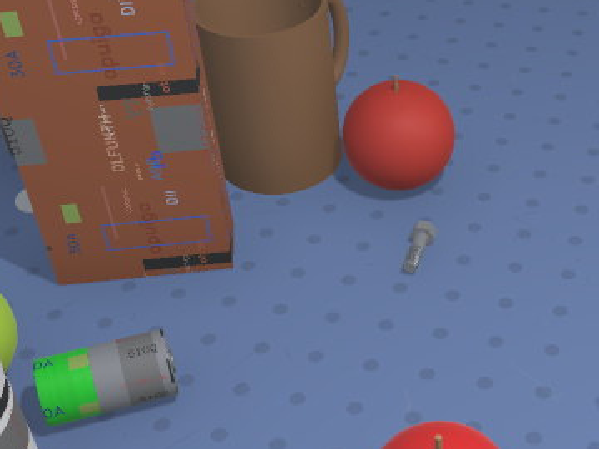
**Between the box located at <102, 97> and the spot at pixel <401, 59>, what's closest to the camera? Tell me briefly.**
The box located at <102, 97> is closer.

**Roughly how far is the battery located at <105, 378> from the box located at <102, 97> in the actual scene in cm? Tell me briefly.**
That's roughly 13.5 cm.

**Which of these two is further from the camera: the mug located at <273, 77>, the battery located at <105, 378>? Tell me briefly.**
That would be the mug.

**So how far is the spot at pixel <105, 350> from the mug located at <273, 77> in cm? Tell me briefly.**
About 18.1 cm.

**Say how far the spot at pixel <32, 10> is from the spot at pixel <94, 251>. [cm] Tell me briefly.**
Around 14.3 cm.

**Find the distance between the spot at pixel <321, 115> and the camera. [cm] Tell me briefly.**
Maybe 63.5 cm.

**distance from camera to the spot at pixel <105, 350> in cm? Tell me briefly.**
About 52.1 cm from the camera.

